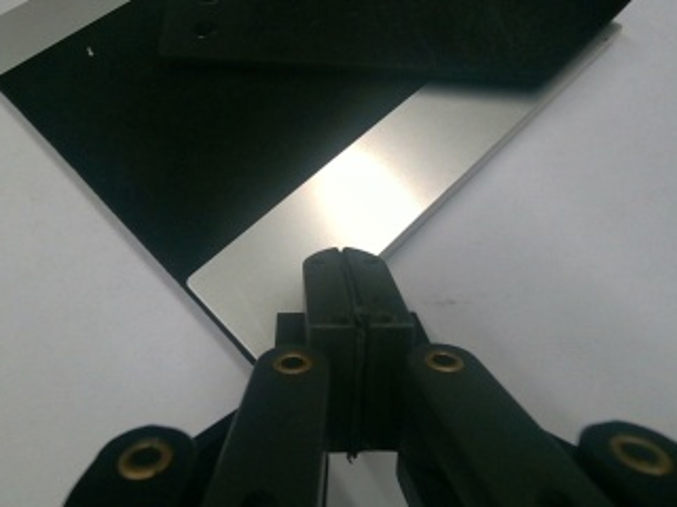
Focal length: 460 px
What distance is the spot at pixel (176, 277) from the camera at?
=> roughly 11.5 cm
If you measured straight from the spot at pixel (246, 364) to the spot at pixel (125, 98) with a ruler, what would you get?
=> roughly 8.4 cm
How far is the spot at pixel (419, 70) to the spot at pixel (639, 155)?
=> roughly 6.9 cm
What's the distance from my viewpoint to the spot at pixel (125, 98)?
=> roughly 12.7 cm
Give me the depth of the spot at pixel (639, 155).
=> roughly 14.2 cm
